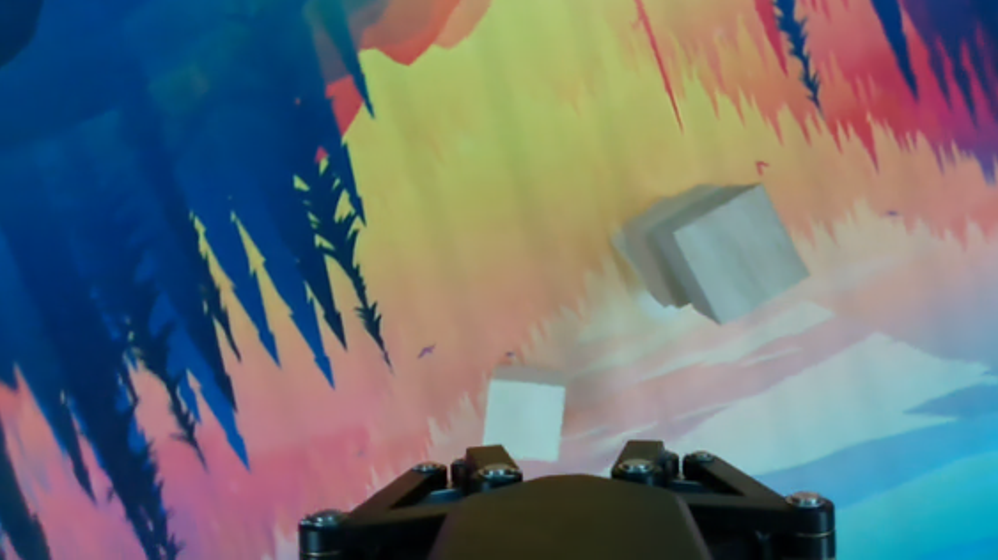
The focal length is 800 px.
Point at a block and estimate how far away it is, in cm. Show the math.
Position in the image: (527, 388)
Edges: (486, 409), (561, 417)
Apparent size = sqrt((561 - 486)**2 + (417 - 409)**2) = 75 px
Real size ~ 3.0 cm
Distance = focal length * real size / apparent size = 800 * 3.0 / 75 = 32.0 cm
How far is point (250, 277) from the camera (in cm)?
33.1
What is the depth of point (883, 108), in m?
0.347
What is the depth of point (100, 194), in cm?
32.3
